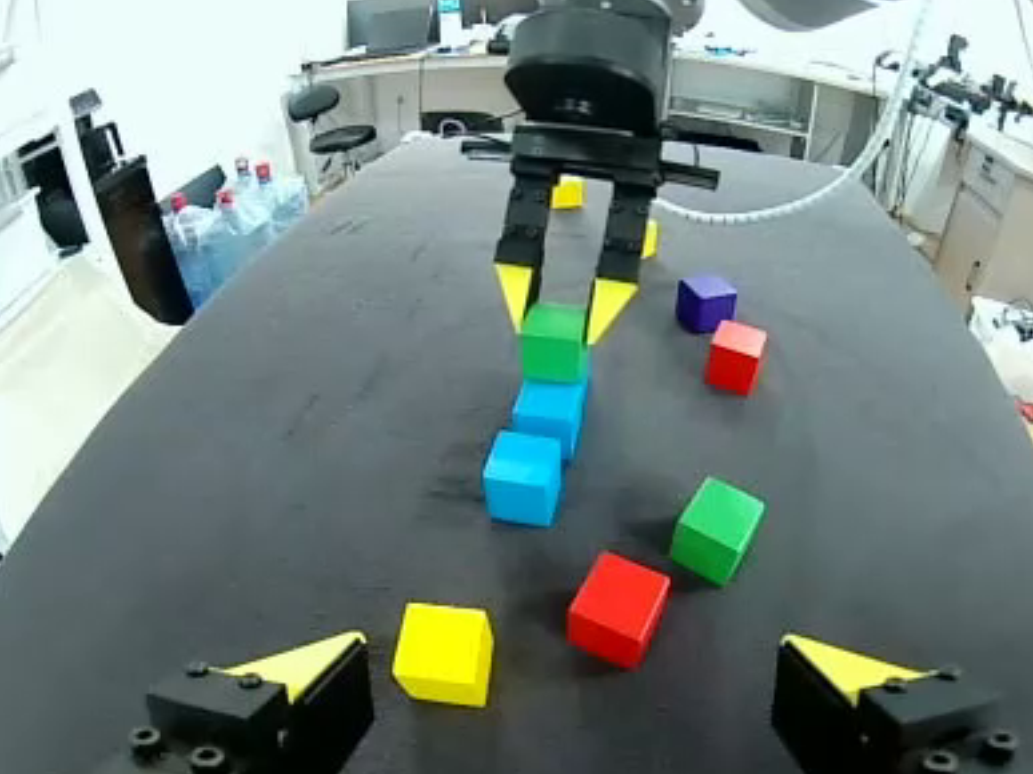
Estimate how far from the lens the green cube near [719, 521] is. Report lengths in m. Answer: 0.231 metres
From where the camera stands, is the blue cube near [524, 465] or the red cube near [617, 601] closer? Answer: the red cube
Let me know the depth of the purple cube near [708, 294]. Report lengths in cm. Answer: 36.2 centimetres
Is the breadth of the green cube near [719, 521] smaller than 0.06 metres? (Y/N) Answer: Y
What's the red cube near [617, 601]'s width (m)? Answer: 0.031 metres
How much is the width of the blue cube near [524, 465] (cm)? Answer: 3.5 centimetres
